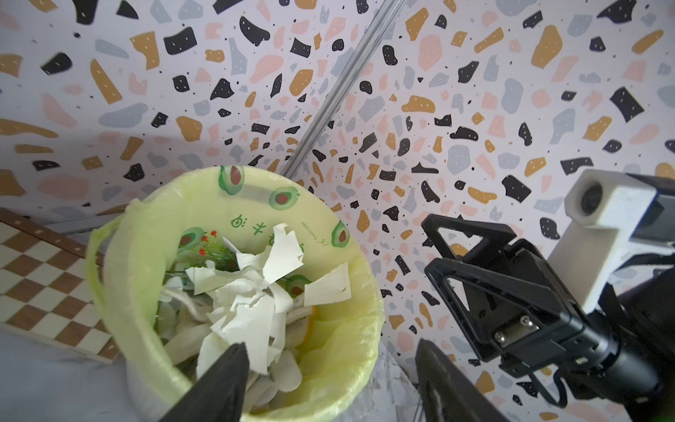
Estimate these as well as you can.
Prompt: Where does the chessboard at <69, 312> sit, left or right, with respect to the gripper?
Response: That's left.

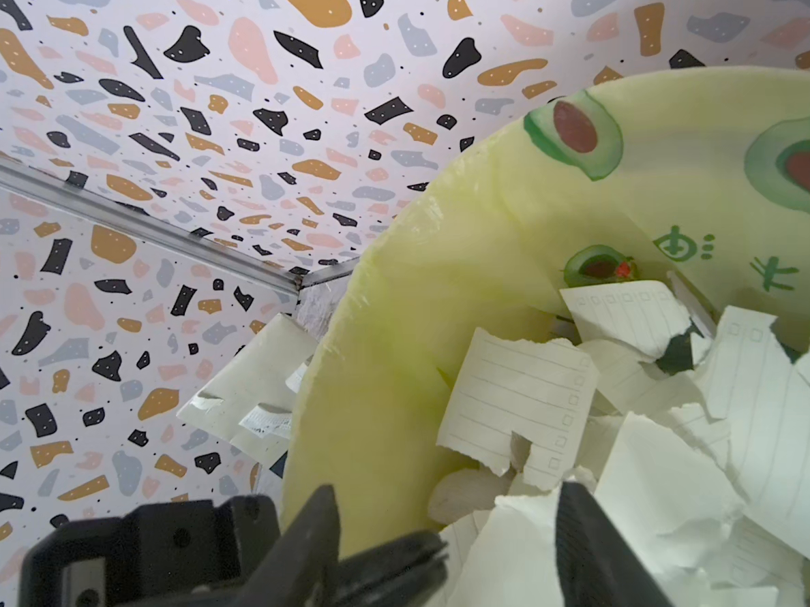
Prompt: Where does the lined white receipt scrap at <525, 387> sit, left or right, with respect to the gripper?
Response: That's right.

